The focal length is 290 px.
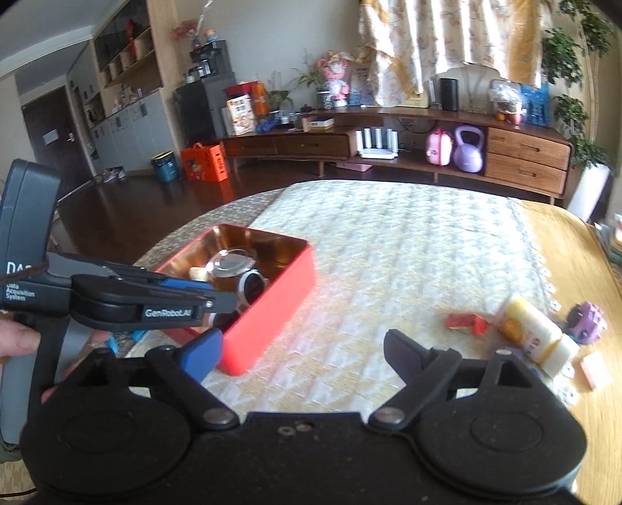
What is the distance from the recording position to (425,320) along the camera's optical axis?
0.317 metres

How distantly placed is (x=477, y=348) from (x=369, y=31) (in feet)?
5.955

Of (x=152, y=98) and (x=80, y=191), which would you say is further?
(x=80, y=191)

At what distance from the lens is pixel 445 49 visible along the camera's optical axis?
3.908 ft

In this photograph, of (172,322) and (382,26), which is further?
(382,26)

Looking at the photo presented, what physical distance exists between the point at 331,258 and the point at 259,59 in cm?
227.9

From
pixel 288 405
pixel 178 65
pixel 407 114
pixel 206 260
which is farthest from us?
pixel 178 65

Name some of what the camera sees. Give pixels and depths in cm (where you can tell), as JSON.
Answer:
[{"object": "tray", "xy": [280, 306], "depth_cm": 32.9}, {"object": "pink block", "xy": [597, 370]}]

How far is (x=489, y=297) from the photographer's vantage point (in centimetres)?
32.2

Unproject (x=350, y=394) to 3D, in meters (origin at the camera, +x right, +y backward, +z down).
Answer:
(0.044, -0.261, 0.126)

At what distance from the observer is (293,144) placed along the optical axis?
1918mm

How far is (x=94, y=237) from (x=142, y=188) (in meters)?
0.976

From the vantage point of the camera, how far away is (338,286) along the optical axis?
1.275 ft

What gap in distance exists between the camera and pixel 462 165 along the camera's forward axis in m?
1.400

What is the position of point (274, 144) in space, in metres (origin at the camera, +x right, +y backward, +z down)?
(-0.226, -1.992, -0.886)

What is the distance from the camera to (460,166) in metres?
1.426

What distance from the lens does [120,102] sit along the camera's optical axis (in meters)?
2.986

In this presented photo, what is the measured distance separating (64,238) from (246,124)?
87.21 inches
